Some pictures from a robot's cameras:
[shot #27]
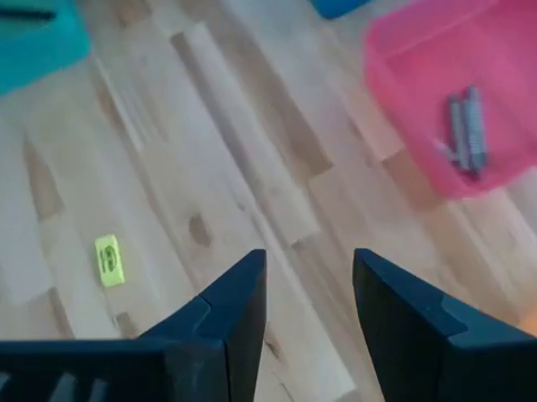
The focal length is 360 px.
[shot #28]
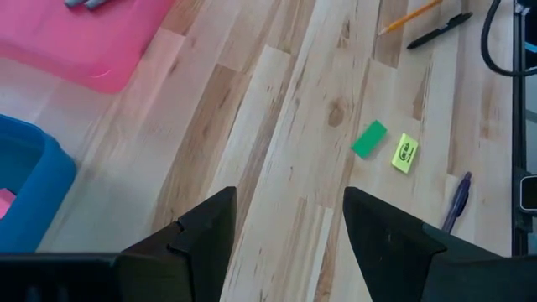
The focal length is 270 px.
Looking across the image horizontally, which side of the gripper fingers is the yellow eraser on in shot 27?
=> Left
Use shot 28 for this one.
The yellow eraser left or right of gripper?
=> Right
